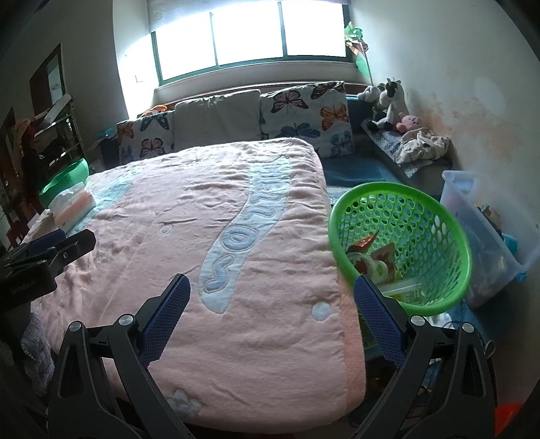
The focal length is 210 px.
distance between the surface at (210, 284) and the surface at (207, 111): 1195 mm
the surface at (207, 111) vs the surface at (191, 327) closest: the surface at (191, 327)
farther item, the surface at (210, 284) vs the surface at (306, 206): the surface at (306, 206)
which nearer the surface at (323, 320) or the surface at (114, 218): the surface at (323, 320)
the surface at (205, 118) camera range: 1141 mm
